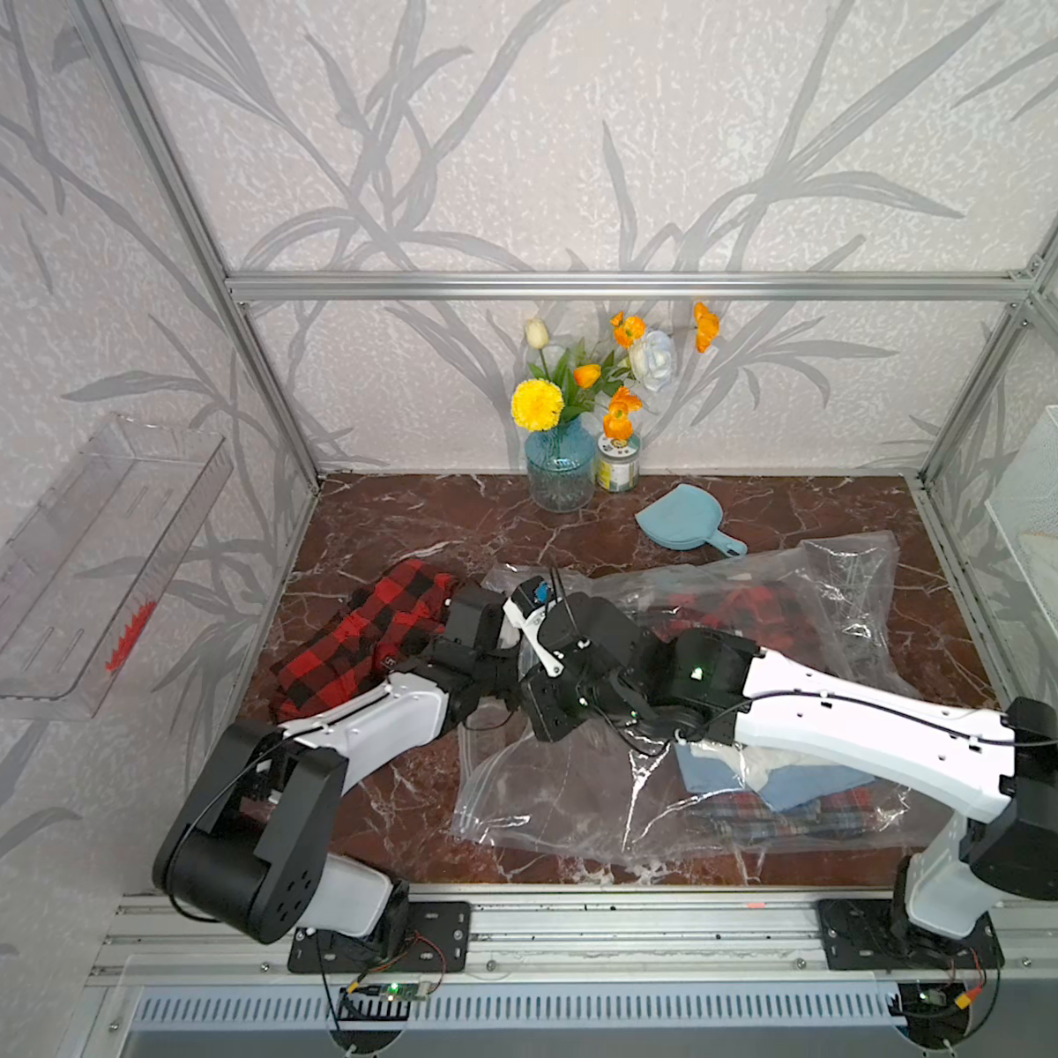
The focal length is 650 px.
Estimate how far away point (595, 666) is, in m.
0.523
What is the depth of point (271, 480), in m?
1.147
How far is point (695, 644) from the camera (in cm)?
51.9
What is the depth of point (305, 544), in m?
1.138
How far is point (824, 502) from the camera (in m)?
1.195
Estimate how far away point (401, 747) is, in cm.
59.3
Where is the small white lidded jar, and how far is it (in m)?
(618, 473), 1.177 m
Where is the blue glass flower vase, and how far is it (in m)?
(562, 480), 1.114 m
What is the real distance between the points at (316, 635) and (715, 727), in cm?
72.5
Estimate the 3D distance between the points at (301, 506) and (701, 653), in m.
0.991
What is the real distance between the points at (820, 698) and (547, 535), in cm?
73.1
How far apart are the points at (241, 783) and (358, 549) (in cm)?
70.6
